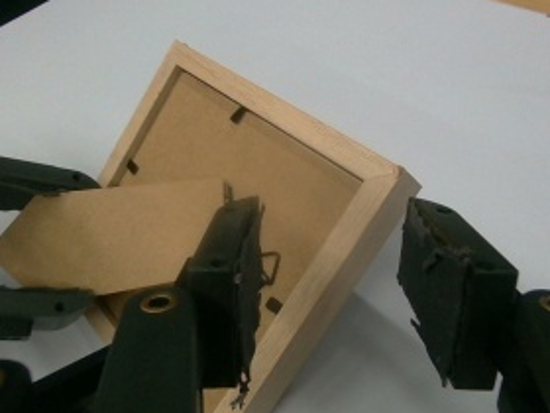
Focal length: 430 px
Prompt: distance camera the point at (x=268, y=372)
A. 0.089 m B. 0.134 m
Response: B.

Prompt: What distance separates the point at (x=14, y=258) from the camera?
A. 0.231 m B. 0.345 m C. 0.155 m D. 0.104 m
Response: C.

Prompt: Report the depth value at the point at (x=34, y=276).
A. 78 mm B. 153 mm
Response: B.

